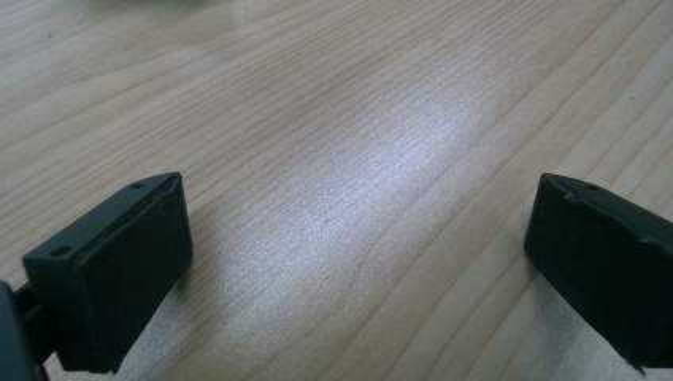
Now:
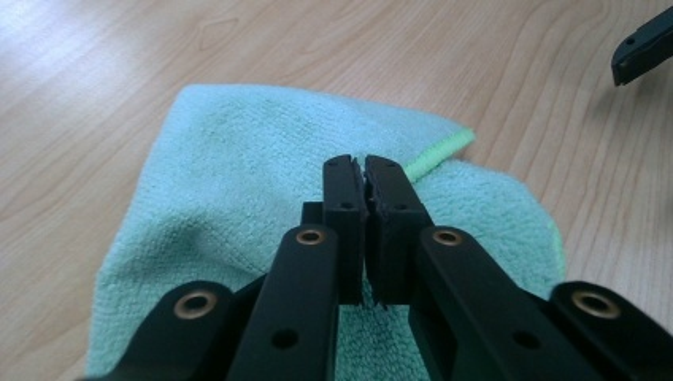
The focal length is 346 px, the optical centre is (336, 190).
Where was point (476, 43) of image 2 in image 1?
out of view
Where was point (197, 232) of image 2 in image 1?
out of view
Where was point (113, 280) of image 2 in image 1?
out of view
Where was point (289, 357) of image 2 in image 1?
on the gripper
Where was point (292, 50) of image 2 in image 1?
out of view
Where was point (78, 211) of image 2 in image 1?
out of view
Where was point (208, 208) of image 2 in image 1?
out of view
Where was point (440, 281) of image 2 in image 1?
on the gripper
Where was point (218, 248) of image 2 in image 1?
out of view
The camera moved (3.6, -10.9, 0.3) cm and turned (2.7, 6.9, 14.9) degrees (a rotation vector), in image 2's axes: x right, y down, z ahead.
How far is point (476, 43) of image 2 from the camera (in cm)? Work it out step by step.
Match in image 1: out of view, so can't triangulate
Estimated depth ≈ 19.9 cm
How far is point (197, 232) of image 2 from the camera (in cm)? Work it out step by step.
Match in image 1: out of view, so can't triangulate
Estimated depth ≈ 11.0 cm
